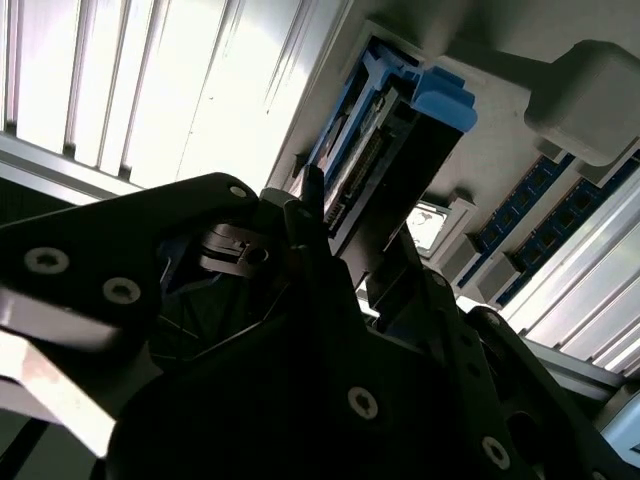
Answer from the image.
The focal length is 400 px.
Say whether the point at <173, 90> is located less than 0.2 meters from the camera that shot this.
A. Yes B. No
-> B
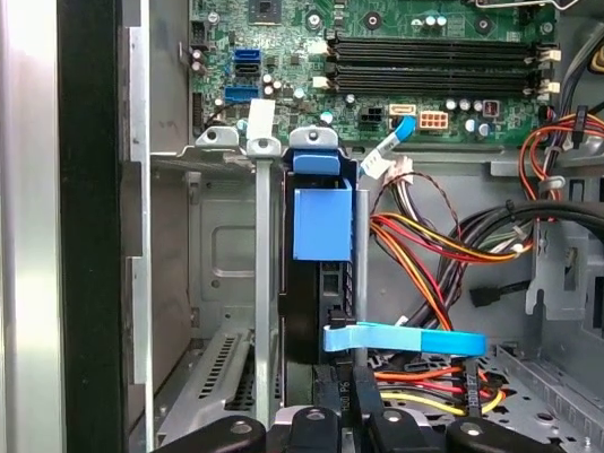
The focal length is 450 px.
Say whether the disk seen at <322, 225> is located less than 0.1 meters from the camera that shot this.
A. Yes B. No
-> B
